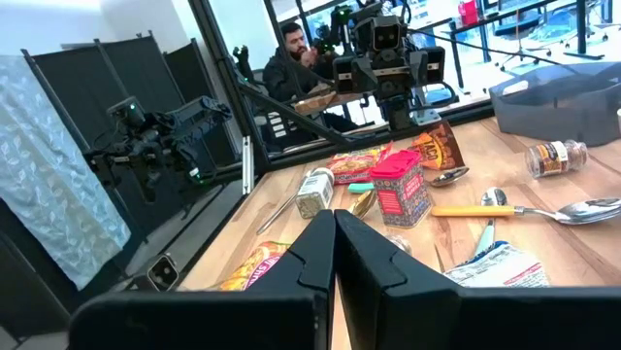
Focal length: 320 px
Determine the axial distance between the fingertips and the red-lidded shaker located at column 398, row 173. Tell me briefly.
Roughly 26.8 cm ahead of the tips.

Determine the axial distance between the fingertips and the small jar located at column 555, row 157. Tell me briefly.
Roughly 28.1 cm ahead of the tips.

hmm, the small jar located at column 555, row 157... left of my hand or right? Tell me briefly.
Right for the small jar located at column 555, row 157.

Is the red-lidded shaker located at column 398, row 173 left or right of the robot hand? Answer in a sentence.
The answer is right.

